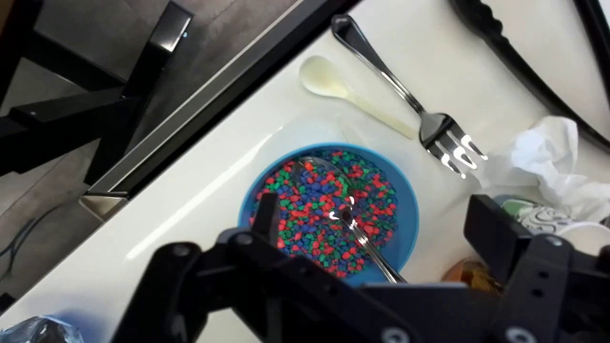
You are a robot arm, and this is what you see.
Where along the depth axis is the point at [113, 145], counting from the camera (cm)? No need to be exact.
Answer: Depth: 118 centimetres.
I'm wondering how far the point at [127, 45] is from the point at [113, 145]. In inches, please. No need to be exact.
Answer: Estimated: 13 inches.
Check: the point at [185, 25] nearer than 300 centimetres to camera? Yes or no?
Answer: Yes.
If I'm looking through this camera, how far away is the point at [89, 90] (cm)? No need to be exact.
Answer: Looks like 110 centimetres.
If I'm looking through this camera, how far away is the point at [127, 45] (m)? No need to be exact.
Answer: Around 1.19 metres.
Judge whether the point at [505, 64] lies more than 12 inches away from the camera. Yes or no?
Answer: Yes.
